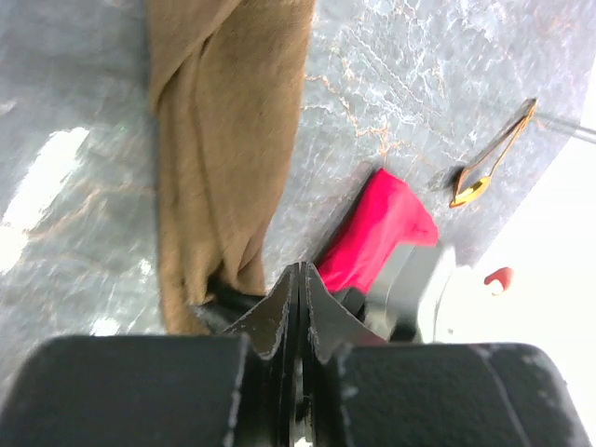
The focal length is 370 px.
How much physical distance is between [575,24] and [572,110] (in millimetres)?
271

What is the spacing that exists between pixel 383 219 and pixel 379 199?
1.9 cm

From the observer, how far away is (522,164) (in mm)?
663

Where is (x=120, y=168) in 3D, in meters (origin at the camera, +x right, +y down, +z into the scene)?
(-0.092, -0.029, 0.183)

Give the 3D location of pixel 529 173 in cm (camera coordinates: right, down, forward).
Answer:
(45.5, -10.3, 72.7)

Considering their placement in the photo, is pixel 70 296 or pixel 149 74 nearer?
pixel 149 74

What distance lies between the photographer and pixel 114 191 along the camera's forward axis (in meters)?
0.187

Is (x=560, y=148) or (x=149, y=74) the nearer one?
(x=149, y=74)

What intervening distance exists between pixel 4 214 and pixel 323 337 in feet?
0.532

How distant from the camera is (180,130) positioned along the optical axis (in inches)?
6.70

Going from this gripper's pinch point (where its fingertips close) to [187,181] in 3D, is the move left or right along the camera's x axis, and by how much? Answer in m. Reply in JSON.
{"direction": "left", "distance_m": 0.057}

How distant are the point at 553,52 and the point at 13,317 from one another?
63.0 centimetres

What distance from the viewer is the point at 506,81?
1.411ft

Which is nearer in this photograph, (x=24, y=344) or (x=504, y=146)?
(x=24, y=344)

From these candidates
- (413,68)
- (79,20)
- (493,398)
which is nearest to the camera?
(493,398)

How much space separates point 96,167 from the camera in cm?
17.5

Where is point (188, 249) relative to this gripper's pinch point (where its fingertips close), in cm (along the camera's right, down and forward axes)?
(-6.3, -0.5, 5.7)

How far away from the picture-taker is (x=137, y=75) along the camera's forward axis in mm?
166

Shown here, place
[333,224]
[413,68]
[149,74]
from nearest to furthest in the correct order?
[149,74]
[413,68]
[333,224]

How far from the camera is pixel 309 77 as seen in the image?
233 millimetres

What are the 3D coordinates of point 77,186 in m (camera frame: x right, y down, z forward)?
(-0.108, -0.018, 0.174)

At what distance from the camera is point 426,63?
0.307 m

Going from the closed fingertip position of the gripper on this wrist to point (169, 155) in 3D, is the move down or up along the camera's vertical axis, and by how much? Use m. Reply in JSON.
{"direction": "up", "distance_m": 0.053}

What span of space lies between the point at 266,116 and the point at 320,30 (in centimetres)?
7.5

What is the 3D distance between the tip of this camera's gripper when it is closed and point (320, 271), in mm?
195

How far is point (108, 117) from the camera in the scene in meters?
0.167

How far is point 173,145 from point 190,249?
6.0 cm
